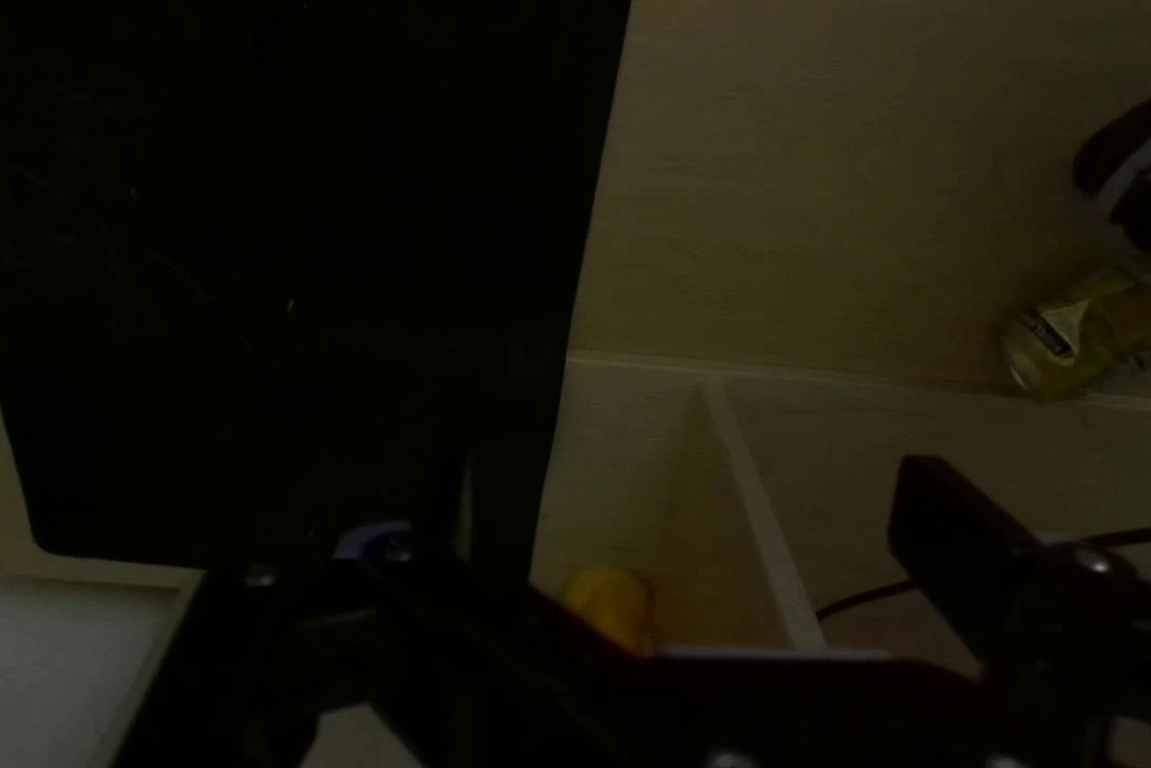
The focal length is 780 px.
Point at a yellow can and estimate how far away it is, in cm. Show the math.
Pixel: (1086, 335)
Edges: (1079, 280), (1119, 368)
Apparent span = √((1119 − 1079)² + (368 − 280)²) = 97 px
True span ≈ 6.2 cm
Distance from the camera = focal length × true span ÷ apparent span = 780 × 6.2 ÷ 97 = 49.9 cm
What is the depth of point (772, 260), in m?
0.532
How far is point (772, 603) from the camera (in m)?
0.398
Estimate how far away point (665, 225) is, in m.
0.520
